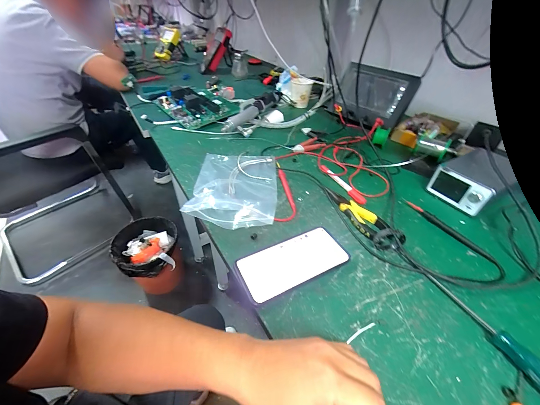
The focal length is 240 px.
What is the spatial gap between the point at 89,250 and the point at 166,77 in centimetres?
108.7

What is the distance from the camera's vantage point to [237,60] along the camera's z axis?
1.183 metres

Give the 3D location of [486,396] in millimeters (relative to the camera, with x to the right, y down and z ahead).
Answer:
(221, 198, 243)

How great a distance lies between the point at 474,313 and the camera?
12.19 inches

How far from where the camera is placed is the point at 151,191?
184.4cm

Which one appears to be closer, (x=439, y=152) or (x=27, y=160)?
(x=439, y=152)

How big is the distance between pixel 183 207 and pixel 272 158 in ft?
0.821

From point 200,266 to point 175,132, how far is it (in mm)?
769

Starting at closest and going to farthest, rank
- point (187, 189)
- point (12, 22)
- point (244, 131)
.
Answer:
point (187, 189) → point (244, 131) → point (12, 22)

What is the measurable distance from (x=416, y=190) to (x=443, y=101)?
1.269 feet

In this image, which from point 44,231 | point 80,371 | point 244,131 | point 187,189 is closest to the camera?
point 80,371

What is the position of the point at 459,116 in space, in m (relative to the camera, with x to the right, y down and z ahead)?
(0.581, -0.265, 0.731)

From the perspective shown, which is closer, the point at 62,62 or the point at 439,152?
the point at 439,152

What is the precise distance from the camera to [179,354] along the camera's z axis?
22.6cm

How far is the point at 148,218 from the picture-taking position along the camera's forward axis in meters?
1.111

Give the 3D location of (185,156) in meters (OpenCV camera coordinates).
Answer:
(-0.209, -0.113, 0.583)

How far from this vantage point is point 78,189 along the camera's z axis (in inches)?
67.10

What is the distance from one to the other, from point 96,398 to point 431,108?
103.4 cm

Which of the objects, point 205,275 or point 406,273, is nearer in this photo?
point 406,273

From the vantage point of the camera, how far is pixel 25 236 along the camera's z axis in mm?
1468

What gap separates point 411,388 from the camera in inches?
9.73

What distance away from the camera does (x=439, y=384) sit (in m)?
0.251

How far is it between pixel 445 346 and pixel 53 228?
2.051m
